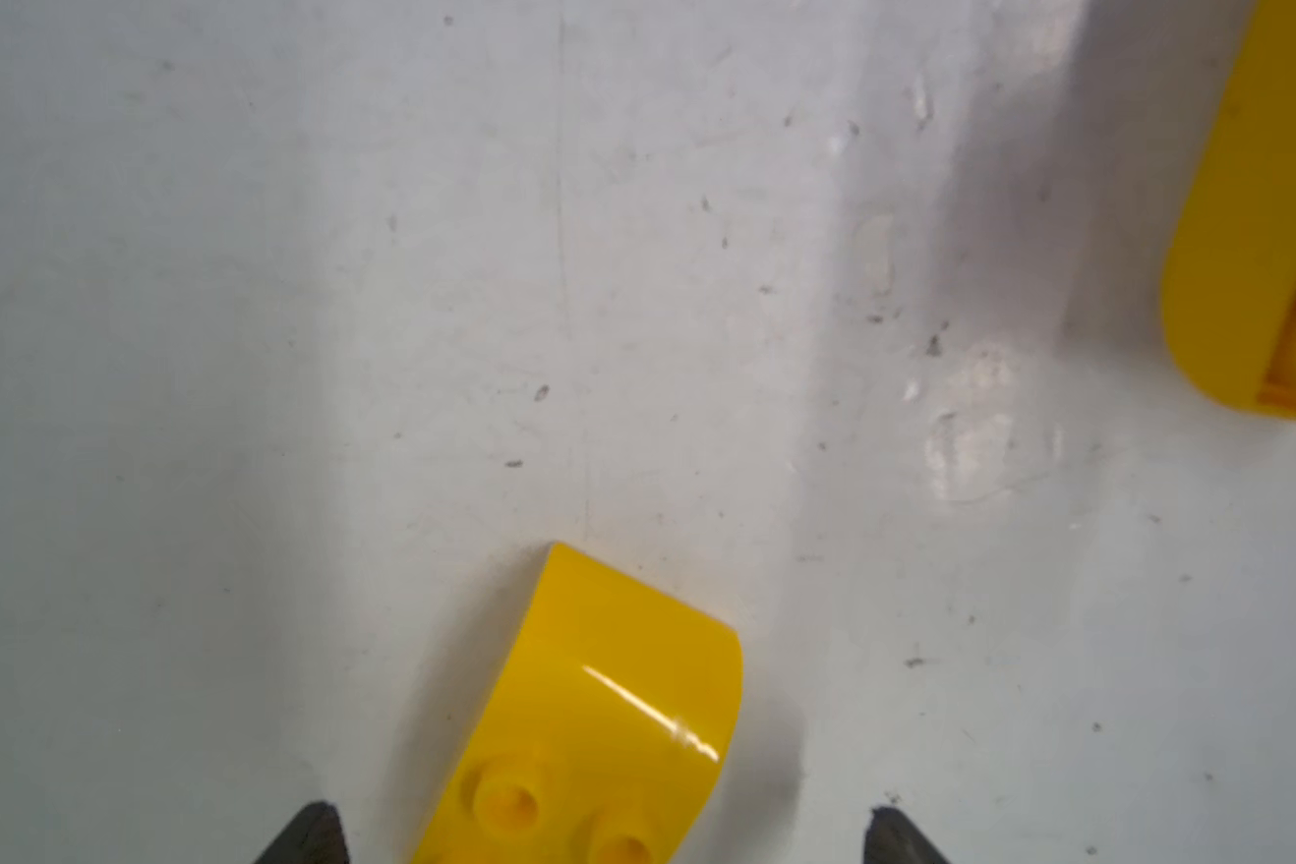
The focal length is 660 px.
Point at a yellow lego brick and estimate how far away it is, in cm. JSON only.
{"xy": [590, 765], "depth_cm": 8.0}
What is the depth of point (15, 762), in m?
0.102
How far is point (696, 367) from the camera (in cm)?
8.6
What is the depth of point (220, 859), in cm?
10.8
